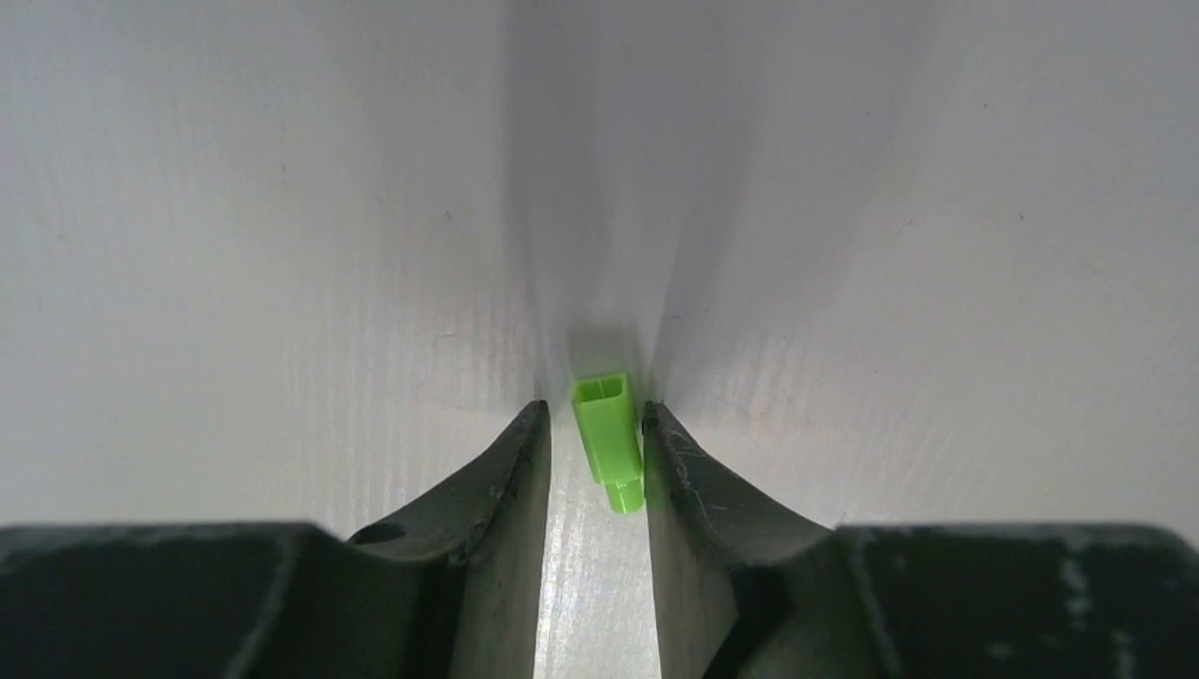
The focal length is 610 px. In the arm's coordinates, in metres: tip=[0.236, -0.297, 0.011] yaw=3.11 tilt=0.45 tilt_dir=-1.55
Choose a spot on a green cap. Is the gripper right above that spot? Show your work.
Green cap: pixel (601, 399)
Spot straight below the gripper: (596, 414)
Error right in the image ≈ 0.002 m
Error up in the image ≈ 0.007 m
Image right, in the arm's axes = (cos(yaw), sin(yaw)) = (cos(3.11), sin(3.11)) = (-1.000, 0.032)
Image up, in the arm's axes = (-sin(yaw), cos(yaw)) = (-0.032, -1.000)
Move = error right × image right + error up × image up = 0.002 × (-1.000, 0.032) + 0.007 × (-0.032, -1.000) = (-0.002, -0.007) m
New position = tip + move = (0.236, -0.297) + (-0.002, -0.007) = (0.234, -0.304) m
Length of the move = √((-0.002)² + (-0.007)²) = 0.007 m
Lined up (within 0.02 m)? 0.007 < 0.02, so yes
